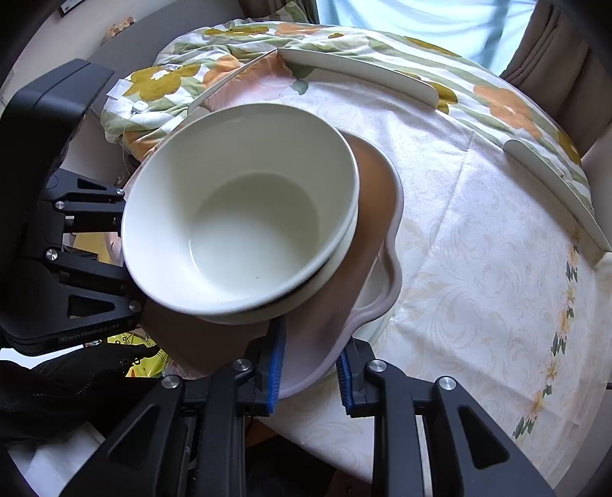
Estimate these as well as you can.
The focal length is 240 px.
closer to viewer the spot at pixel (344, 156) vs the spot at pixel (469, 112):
The spot at pixel (344, 156).
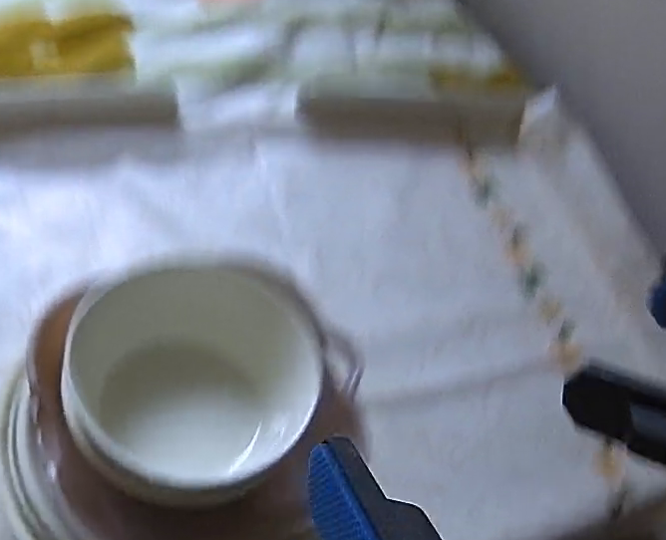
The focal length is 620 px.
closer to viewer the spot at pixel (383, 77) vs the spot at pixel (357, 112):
The spot at pixel (357, 112).
